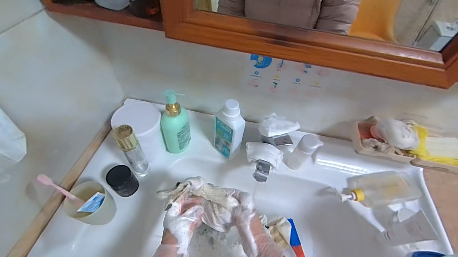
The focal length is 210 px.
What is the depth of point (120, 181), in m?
0.509
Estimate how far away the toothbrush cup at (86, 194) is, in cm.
48.9
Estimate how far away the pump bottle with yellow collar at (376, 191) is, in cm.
59.2
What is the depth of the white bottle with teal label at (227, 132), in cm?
56.8
